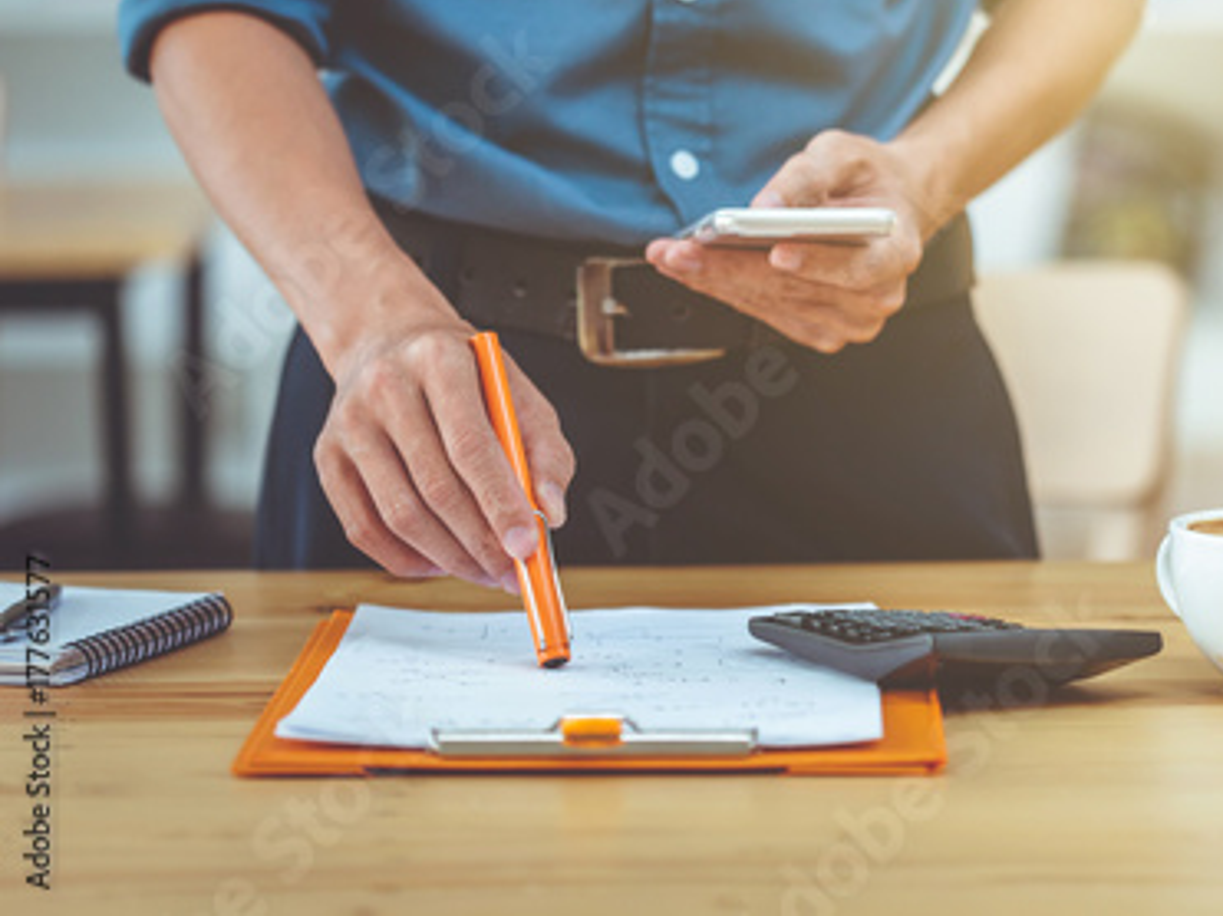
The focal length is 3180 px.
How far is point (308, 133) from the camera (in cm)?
135.9
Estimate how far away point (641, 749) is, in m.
1.06
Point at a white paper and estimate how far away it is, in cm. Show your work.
Location: (601, 677)
Edge pixels: (324, 677), (878, 690)
Span in pixels = √((878 - 324)² + (690 - 677)²) = 554 px
Actual span ≈ 20.0 cm
Distance = focal length · actual span / span in pixels = 3180 · 20.0 / 554 = 114.8 cm
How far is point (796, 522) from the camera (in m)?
1.52
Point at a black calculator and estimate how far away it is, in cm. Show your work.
Location: (947, 644)
Edge pixels: (749, 630), (1158, 650)
Span in pixels = √((1158 - 749)² + (650 - 630)²) = 409 px
Actual span ≈ 14.7 cm
Distance = focal length · actual span / span in pixels = 3180 · 14.7 / 409 = 114.3 cm
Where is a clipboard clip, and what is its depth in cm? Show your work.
Location: (588, 739)
Edge pixels: (430, 739), (753, 739)
Span in pixels = 753 - 430 = 323 px
Actual span ≈ 10.8 cm
Distance = focal length · actual span / span in pixels = 3180 · 10.8 / 323 = 106.3 cm
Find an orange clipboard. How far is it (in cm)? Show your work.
Location: (318, 756)
Edge pixels: (252, 729), (944, 749)
Span in pixels = √((944 - 252)² + (749 - 729)²) = 692 px
Actual span ≈ 23.5 cm
Distance = focal length · actual span / span in pixels = 3180 · 23.5 / 692 = 108.0 cm
